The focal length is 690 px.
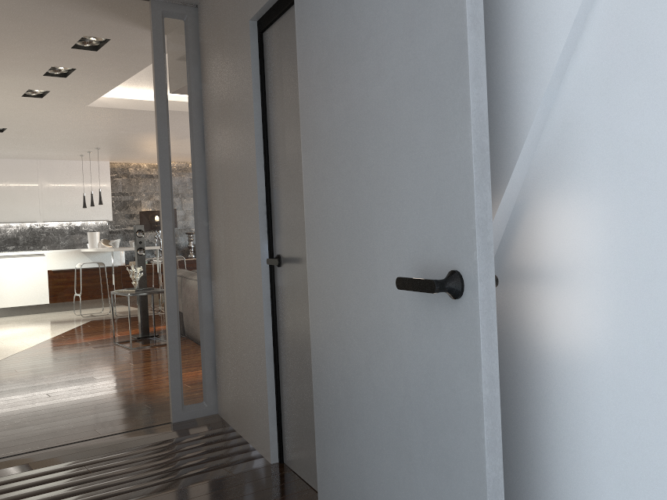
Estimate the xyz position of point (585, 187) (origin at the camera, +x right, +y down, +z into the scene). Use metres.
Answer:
(0.48, -0.12, 1.28)

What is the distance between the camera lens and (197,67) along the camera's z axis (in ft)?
14.0

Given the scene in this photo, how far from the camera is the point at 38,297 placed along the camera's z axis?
11407 millimetres

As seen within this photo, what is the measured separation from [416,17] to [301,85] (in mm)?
719

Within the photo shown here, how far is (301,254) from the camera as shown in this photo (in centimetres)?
293

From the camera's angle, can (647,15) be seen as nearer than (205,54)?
Yes

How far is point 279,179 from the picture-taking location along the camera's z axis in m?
3.14

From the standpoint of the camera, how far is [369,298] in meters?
1.78

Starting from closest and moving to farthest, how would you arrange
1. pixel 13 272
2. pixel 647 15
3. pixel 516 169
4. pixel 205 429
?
pixel 647 15 < pixel 516 169 < pixel 205 429 < pixel 13 272

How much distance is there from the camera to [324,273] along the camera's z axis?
205 centimetres

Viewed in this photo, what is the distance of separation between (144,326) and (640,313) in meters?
7.36

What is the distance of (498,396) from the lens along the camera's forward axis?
1.34 meters

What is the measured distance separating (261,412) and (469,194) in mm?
2355

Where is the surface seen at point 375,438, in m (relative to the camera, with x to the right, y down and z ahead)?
(0.11, 0.49, 1.78)

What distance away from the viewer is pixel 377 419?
1771 mm

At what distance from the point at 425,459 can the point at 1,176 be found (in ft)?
37.5

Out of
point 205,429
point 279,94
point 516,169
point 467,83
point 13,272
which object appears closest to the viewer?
point 467,83

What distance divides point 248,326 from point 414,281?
223cm

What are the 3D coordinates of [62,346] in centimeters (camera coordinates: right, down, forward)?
(-287, 103, 763)

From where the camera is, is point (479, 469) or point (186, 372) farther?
point (186, 372)

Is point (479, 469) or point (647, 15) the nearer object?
point (647, 15)

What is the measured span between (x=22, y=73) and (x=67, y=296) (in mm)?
6408

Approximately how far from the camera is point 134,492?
3066 mm
